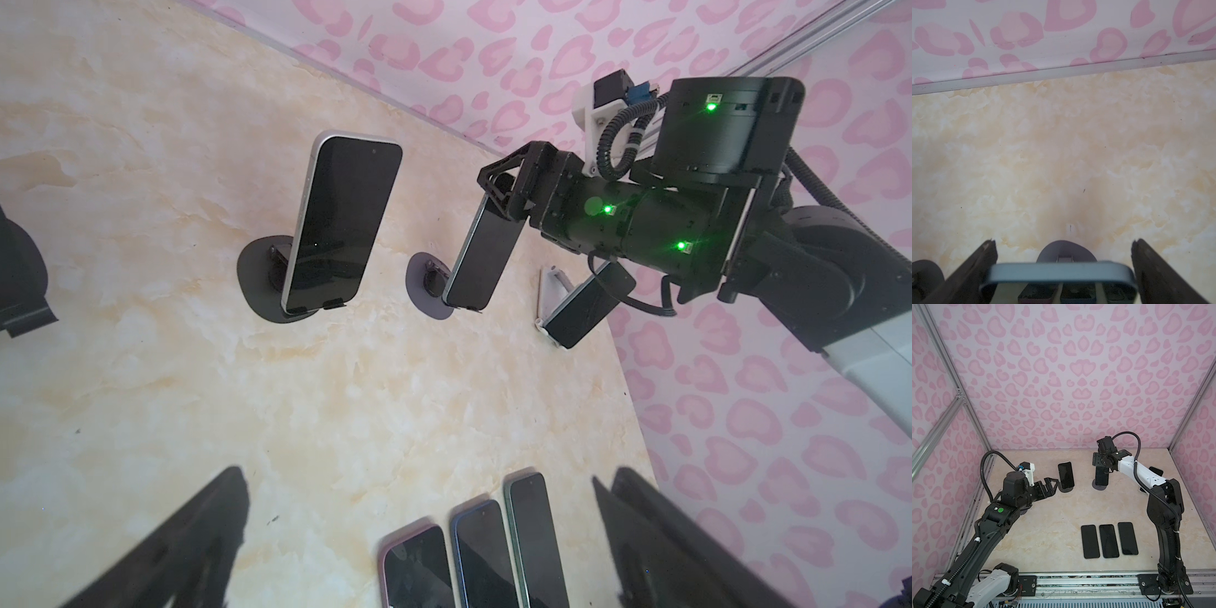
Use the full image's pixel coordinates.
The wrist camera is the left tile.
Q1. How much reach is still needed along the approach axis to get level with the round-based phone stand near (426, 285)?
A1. 35.5 cm

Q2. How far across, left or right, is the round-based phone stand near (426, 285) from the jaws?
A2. right 0.7 cm

